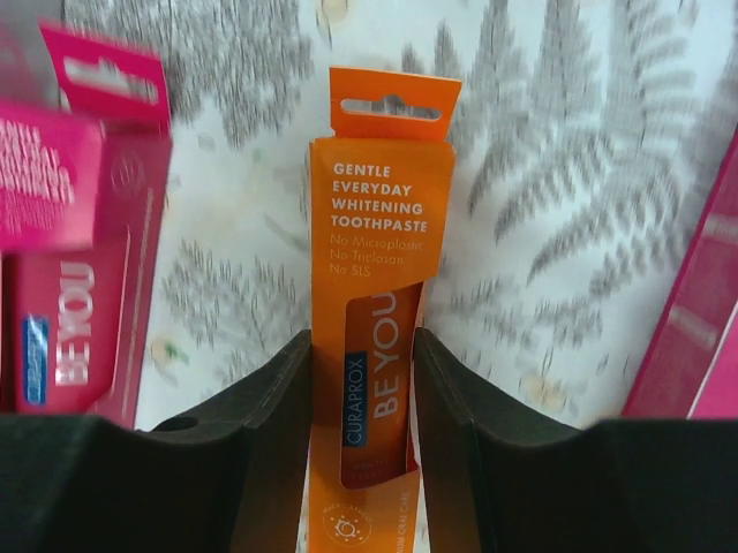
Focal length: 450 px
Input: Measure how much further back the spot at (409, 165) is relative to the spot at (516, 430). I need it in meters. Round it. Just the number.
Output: 0.05
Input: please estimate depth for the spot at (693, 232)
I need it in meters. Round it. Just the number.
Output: 0.14
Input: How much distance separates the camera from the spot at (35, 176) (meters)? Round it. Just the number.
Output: 0.12
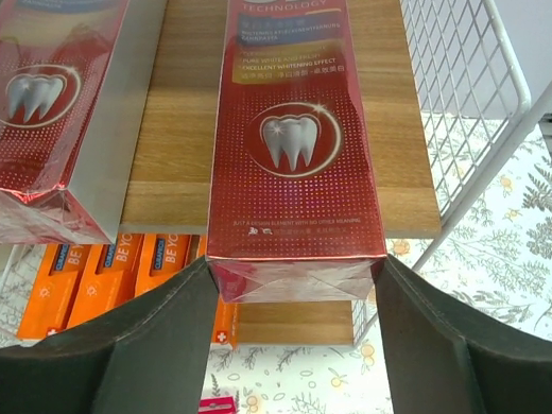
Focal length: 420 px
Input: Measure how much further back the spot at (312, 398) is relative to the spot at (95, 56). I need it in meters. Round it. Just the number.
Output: 0.20
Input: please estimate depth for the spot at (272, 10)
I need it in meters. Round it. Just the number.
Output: 0.19
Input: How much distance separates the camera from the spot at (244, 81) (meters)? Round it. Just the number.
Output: 0.17
